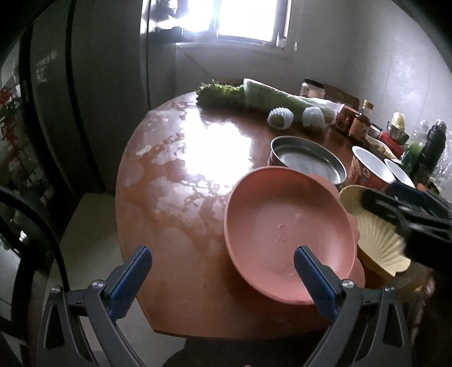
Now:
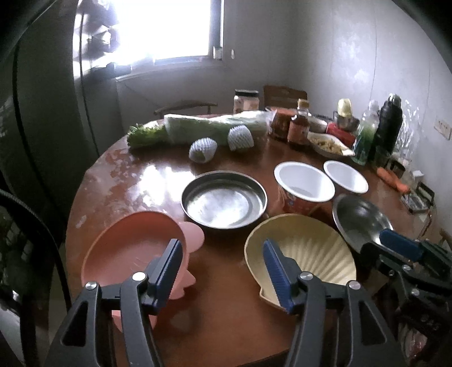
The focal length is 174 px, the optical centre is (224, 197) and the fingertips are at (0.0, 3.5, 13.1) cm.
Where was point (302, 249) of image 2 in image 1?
[372, 221]
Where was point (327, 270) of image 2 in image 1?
[389, 244]
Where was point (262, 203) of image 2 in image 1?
[339, 174]
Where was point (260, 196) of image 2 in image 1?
[336, 168]
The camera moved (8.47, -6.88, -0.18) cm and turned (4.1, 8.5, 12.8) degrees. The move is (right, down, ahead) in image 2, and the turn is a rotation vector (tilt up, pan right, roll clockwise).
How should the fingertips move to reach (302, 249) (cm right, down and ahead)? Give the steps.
Same point in image 1: (372, 221)
Lens distortion: too large to triangulate
Depth ≈ 21.8 cm
Right of the camera ≈ 11.0 cm
Down from the camera ≈ 7.3 cm
From the fingertips = (right, down, depth) - fingertips = (11.0, 7.3, 21.8) - (0.0, 3.5, 13.1) = (11.0, 3.8, 8.7) cm
Would the fingertips close on that exact spot? no
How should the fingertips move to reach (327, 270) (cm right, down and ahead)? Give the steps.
Same point in image 1: (389, 244)
Lens distortion: too large to triangulate
Depth ≈ 18.9 cm
Right of the camera ≈ 13.9 cm
Down from the camera ≈ 9.9 cm
From the fingertips = (right, down, depth) - fingertips = (13.9, 9.9, 18.9) - (0.0, 3.5, 13.1) = (13.9, 6.4, 5.8) cm
Would the fingertips close on that exact spot? no
